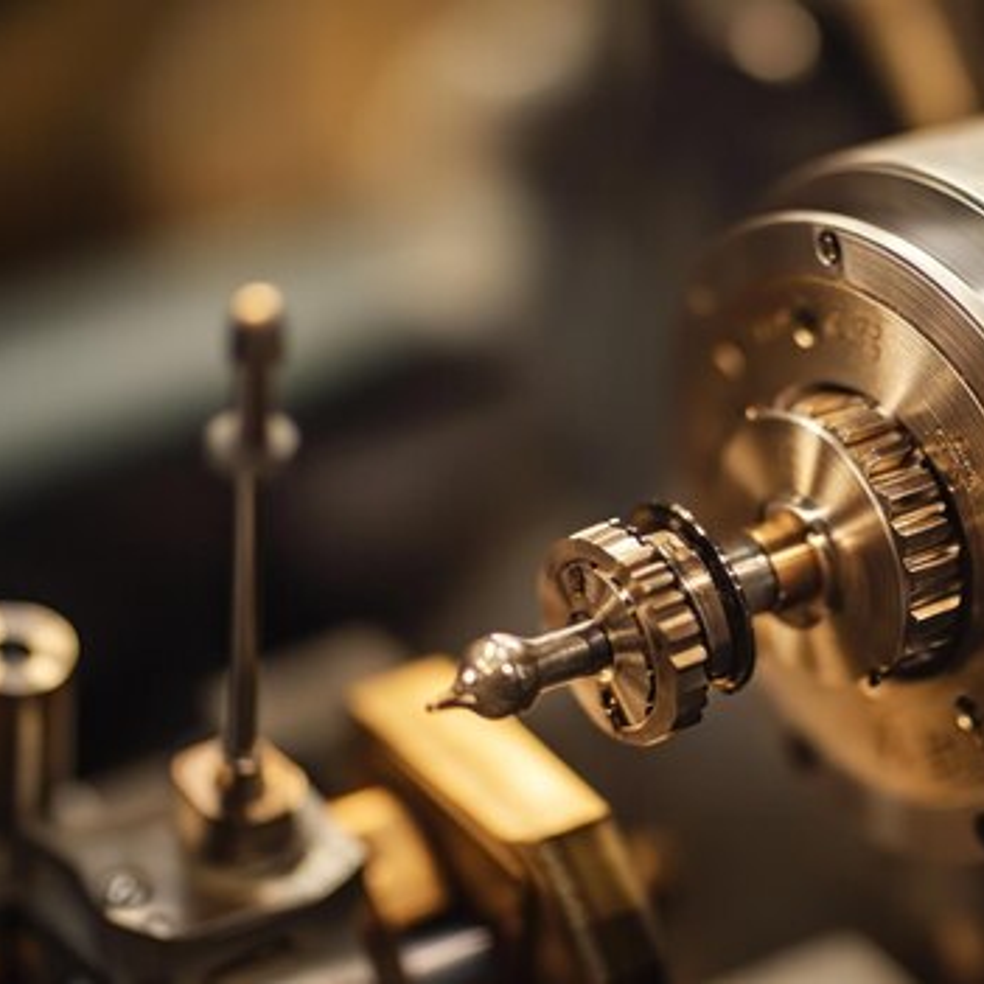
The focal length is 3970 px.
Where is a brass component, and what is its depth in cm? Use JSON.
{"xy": [393, 859], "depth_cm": 40.1}
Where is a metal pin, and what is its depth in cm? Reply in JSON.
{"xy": [248, 463], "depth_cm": 38.2}
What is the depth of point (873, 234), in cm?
37.1
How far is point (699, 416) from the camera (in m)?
0.404
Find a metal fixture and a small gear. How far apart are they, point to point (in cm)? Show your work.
Metal fixture: at (982, 486), depth ≈ 36.5 cm
Small gear: at (904, 517), depth ≈ 36.7 cm
Offset in the image plane ≈ 0.8 cm
Depth offset = 36.7 − 36.5 = 0.2 cm
Total distance = √(offset in the image plane² + depth offset²) = √(0.8² + 0.2²) = 0.8 cm
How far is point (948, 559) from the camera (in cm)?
36.9
